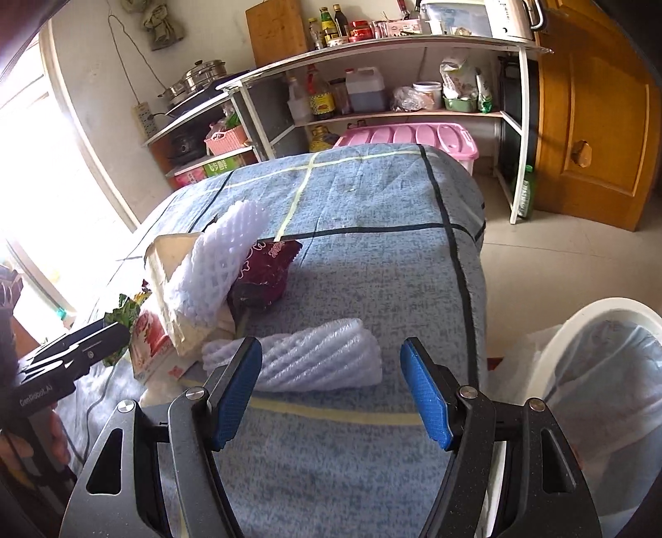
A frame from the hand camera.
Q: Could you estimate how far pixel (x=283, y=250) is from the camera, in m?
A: approximately 0.178 m
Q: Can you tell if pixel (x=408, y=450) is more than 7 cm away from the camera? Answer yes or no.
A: yes
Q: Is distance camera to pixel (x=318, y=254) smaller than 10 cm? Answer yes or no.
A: no
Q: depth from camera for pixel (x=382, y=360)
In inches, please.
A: approximately 5.6 in
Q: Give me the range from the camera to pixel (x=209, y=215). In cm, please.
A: approximately 34.2 cm
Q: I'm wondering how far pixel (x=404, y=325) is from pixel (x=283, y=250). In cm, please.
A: approximately 9.7 cm
